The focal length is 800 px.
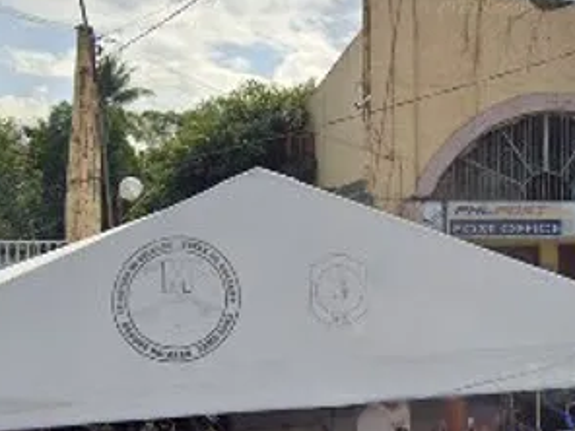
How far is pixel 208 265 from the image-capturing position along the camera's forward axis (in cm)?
414

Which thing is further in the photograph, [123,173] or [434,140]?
[123,173]

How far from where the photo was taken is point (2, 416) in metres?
3.89

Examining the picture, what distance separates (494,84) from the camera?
11.7 meters

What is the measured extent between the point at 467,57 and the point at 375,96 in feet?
5.08

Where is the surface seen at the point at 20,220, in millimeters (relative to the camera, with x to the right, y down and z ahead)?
(-7303, 117, 23306)

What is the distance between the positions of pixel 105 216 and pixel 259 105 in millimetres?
5287

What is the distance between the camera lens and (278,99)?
1899cm

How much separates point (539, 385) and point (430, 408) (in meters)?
1.52

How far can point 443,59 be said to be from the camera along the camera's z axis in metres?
11.6

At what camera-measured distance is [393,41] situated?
1134 cm

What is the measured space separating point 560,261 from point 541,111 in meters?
2.45

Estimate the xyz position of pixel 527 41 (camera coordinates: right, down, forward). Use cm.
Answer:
(365, -264, 1178)

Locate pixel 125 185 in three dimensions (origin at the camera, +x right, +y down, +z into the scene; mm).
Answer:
(-2417, -466, 12565)

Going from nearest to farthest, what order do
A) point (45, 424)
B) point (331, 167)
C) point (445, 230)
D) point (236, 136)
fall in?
point (45, 424)
point (445, 230)
point (331, 167)
point (236, 136)

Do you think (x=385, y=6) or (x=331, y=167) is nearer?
(x=385, y=6)

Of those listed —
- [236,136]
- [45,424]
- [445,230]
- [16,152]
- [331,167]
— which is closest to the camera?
[45,424]

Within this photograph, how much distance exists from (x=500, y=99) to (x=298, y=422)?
20.0 feet

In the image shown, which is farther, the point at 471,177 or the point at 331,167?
the point at 331,167

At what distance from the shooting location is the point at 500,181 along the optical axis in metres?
11.9

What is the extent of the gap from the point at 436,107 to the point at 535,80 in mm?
1656

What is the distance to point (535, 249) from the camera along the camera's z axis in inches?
484

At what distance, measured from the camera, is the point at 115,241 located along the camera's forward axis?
162 inches
